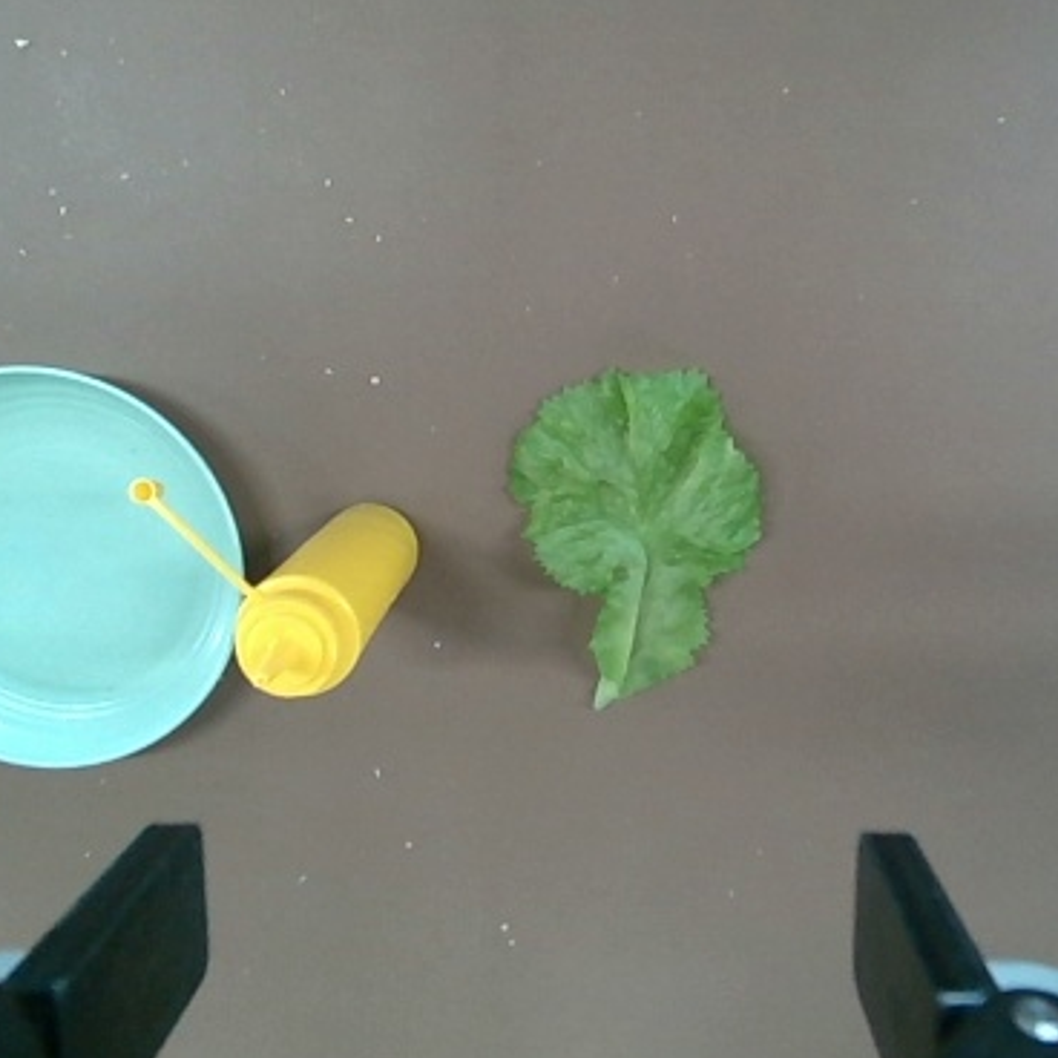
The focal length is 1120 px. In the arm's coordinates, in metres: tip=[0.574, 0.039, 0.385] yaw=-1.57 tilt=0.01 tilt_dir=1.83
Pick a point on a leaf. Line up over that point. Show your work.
Leaf: pixel (636, 484)
Where the gripper would land: (594, 484)
Error right in the picture ≈ 0.020 m
Error up in the picture ≈ 0.000 m
Picture right, in the arm's axes = (cos(yaw), sin(yaw)) = (cos(-1.57), sin(-1.57)) = (0.001, -1.000)
Picture up, in the arm's axes = (-sin(yaw), cos(yaw)) = (1.000, 0.001)
Move = error right × picture right + error up × picture up = 0.020 × (0.001, -1.000) + 0.000 × (1.000, 0.001) = (0.000, -0.020) m
New position = tip + move = (0.574, 0.039) + (0.000, -0.020) = (0.574, 0.019) m
Distance to move = √(0.000² + (-0.020)²) = 0.02000 m
Lined up before moving (within 0.02 m)? 0.02000 ≥ 0.02, so no
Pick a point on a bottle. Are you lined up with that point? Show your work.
Bottle: pixel (309, 619)
Where the gripper would land: (594, 484)
Error right in the picture ≈ -0.101 m
Error up in the picture ≈ -0.028 m
Picture right, in the arm's axes = (cos(yaw), sin(yaw)) = (cos(-1.57), sin(-1.57)) = (0.001, -1.000)
Picture up, in the arm's axes = (-sin(yaw), cos(yaw)) = (1.000, 0.001)
Move = error right × picture right + error up × picture up = -0.101 × (0.001, -1.000) + (-0.028) × (1.000, 0.001) = (-0.028, 0.101) m
New position = tip + move = (0.574, 0.039) + (-0.028, 0.101) = (0.546, 0.140) m
Distance to move = √((-0.028)² + 0.101²) = 0.105 m
Lined up (within 0.02 m)? 0.105 ≥ 0.02, so no
